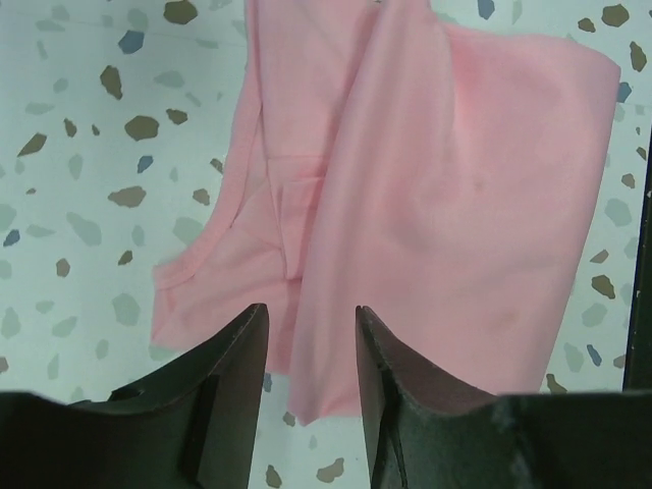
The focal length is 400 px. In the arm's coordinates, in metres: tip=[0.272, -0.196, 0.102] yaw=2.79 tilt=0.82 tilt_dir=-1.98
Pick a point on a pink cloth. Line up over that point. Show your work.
Pink cloth: at (420, 148)
Where the gripper would land: (308, 290)
Offset right in the picture ≈ 0.061 m
Offset up in the picture ≈ 0.079 m
Picture right, in the arm's axes = (cos(yaw), sin(yaw)) = (cos(2.79), sin(2.79)) = (-0.939, 0.344)
Picture up, in the arm's axes = (-sin(yaw), cos(yaw)) = (-0.344, -0.939)
Move = offset right · picture right + offset up · picture up = 0.061 · (-0.939, 0.344) + 0.079 · (-0.344, -0.939) = (-0.084, -0.053) m
Target = tip + move = (0.272, -0.196) + (-0.084, -0.053) = (0.188, -0.249) m
Distance to move = √((-0.084)² + (-0.053)²) = 0.099 m
Lined up before the move (within 0.02 m)? 0.099 ≥ 0.02, so no
